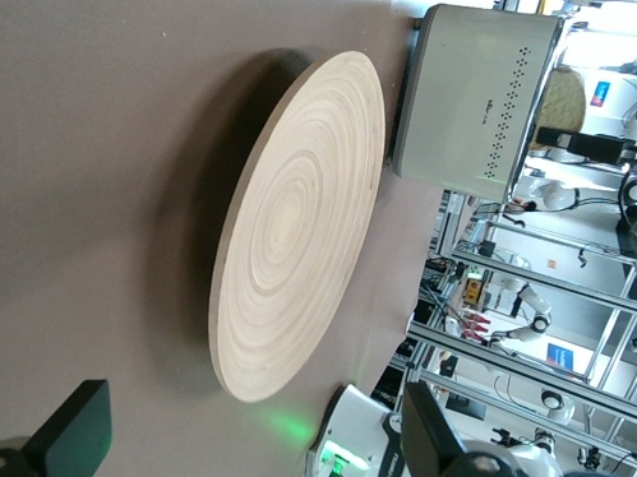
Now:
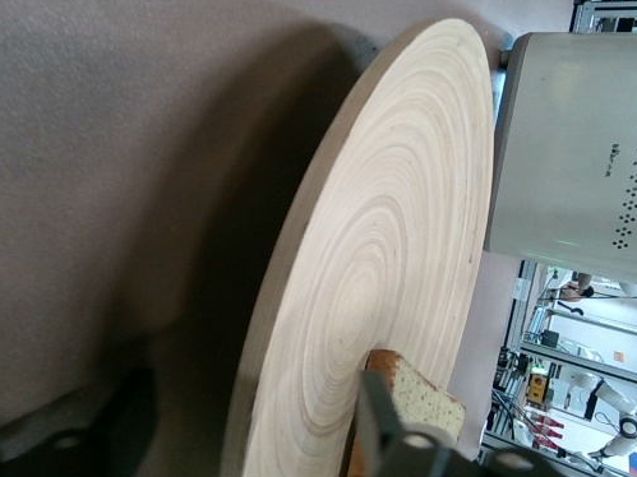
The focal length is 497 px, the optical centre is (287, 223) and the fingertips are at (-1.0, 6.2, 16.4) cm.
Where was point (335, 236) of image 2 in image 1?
[269, 178]
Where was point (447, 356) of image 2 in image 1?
[353, 251]
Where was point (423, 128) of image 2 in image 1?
[329, 107]
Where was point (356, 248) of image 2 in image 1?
[284, 183]
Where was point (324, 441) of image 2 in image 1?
[266, 299]
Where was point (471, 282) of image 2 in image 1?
[372, 201]
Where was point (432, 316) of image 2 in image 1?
[342, 224]
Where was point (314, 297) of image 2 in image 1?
[257, 214]
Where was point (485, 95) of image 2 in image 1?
[373, 81]
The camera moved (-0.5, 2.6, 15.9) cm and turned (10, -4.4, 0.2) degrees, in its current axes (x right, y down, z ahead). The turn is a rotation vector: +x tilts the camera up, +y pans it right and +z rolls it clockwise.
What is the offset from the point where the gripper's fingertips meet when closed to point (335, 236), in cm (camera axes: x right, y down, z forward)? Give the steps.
Match in image 1: (269, 178)
Lens distortion: small
Without the rotation = (269, 178) rotated by (-10, 4.4, -0.2) degrees = (307, 265)
Shift in y = 265 - 236 = 29 px
Pixels from centre = 265 - 223 = 42 px
Depth = (focal length · move down - pixels from centre · move ahead) / shift = (497 · 2.6 - 42 · 15.9) / 29 = (1292.2 - 667.8) / 29 = 624.4 / 29 = 21.5 cm
Right of the camera = (x - centre x) · depth / focal length = (335 - 287) · 21.5 / 497 = 2.1 cm
Down from the camera = (y - centre y) · depth / focal length = (236 - 223) · 21.5 / 497 = 0.6 cm
Offset = (right, down, depth) - fingertips = (2.1, 0.6, 21.5) - (-1.0, 6.2, 16.4) = (3.1, -5.6, 5.1) cm
Is that point where the fingertips would close? no
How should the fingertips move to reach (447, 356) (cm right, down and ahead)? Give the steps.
Match in image 1: (353, 251)
Lens distortion: small
Without the rotation = (353, 251) rotated by (-10, 4.4, -0.2) degrees = (395, 341)
Shift in x = 395 - 447 = -52 px
Pixels from centre = 395 - 287 = 108 px
Depth = (focal length · move right - pixels from centre · move ahead) / shift = (497 · (-0.5) - 108 · 15.9) / (-52) = (-248.5 - 1717.2) / (-52) = -1965.7 / (-52) = 37.8 cm
Right of the camera = (x - centre x) · depth / focal length = (447 - 287) · 37.8 / 497 = 12.2 cm
Down from the camera = (y - centre y) · depth / focal length = (356 - 223) · 37.8 / 497 = 10.1 cm
Offset = (right, down, depth) - fingertips = (12.2, 10.1, 37.8) - (-1.0, 6.2, 16.4) = (13.2, 3.9, 21.4) cm
Is that point where the fingertips would close? no
